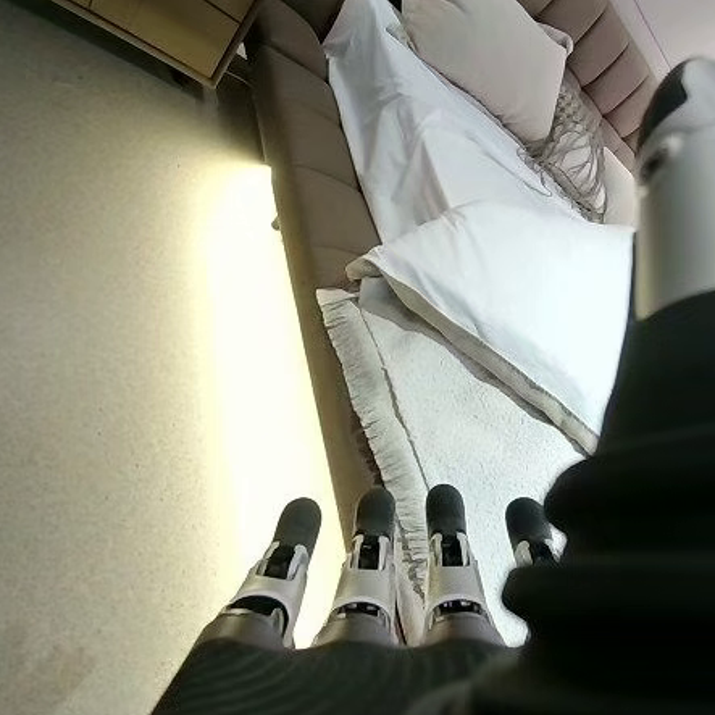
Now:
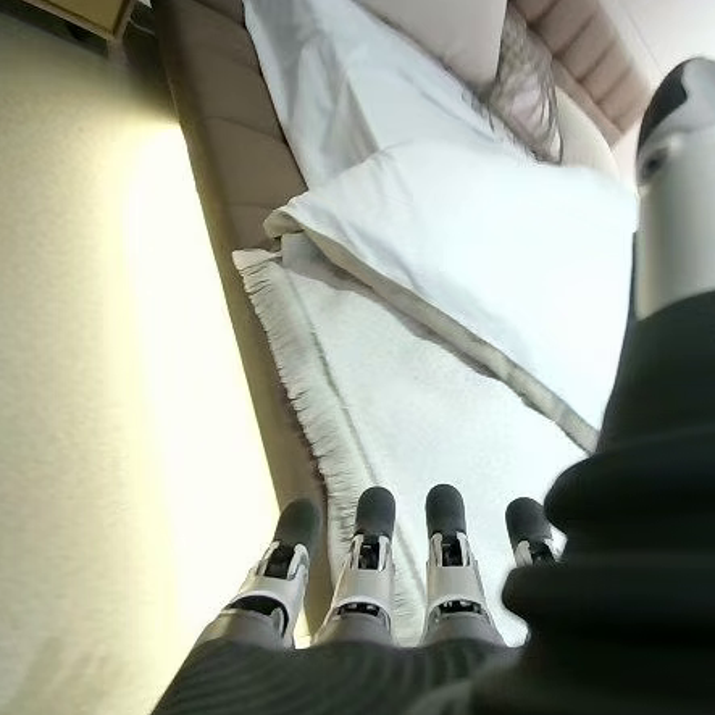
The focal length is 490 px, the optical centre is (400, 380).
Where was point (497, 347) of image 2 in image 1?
[554, 395]
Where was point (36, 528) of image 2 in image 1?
[128, 524]
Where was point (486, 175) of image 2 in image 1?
[546, 235]
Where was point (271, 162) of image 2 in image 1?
[348, 208]
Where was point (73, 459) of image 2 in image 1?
[161, 463]
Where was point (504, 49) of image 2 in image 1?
[559, 110]
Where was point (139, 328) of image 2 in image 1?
[220, 349]
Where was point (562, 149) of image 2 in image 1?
[606, 202]
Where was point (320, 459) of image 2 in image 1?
[387, 484]
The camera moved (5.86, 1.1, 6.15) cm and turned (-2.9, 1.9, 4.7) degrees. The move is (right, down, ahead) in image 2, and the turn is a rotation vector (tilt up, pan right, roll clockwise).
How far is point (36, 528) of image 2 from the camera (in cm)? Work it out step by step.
In image 1: (128, 524)
Lens distortion: small
Corrected for the turn = (128, 524) rotated by (2.9, -1.9, -4.7) degrees = (122, 522)
Parallax in x = 122 − 36 = 86 px
Pixels from centre = 122 − 400 = -278 px
Depth = (focal length × move right − pixels from centre × move ahead) ÷ parallax = (490 × 5.86 − (-278) × 6.15) ÷ 86 = (2871.4 − (-1709.7)) ÷ 86 = 4581.1 ÷ 86 = 53.3 cm
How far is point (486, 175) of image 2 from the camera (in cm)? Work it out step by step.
In image 1: (546, 235)
Lens distortion: small
Corrected for the turn = (546, 235) rotated by (2.9, -1.9, -4.7) degrees = (517, 198)
Parallax in x = 517 − 486 = 31 px
Pixels from centre = 517 − 400 = 117 px
Depth = (focal length × move right − pixels from centre × move ahead) ÷ parallax = (490 × 5.86 − 117 × 6.15) ÷ 31 = (2871.4 − 719.55) ÷ 31 = 2151.85 ÷ 31 = 69.4 cm
